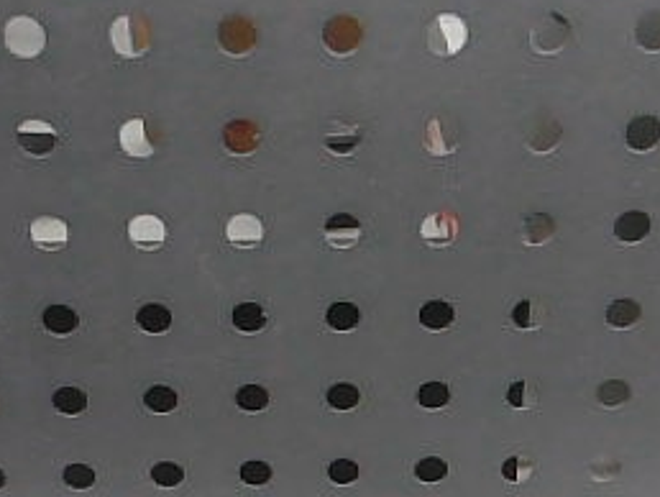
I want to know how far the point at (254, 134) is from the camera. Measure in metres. Somewhere near 0.200 metres.
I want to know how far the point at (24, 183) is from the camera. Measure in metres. Somewhere near 0.201 metres.
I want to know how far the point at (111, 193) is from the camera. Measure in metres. Somewhere near 0.202 metres.
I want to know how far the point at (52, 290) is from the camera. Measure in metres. Somewhere near 0.209 metres.
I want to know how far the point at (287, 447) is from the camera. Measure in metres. Somewhere near 0.221 metres.
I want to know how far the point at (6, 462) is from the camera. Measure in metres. Somewhere near 0.222 metres.
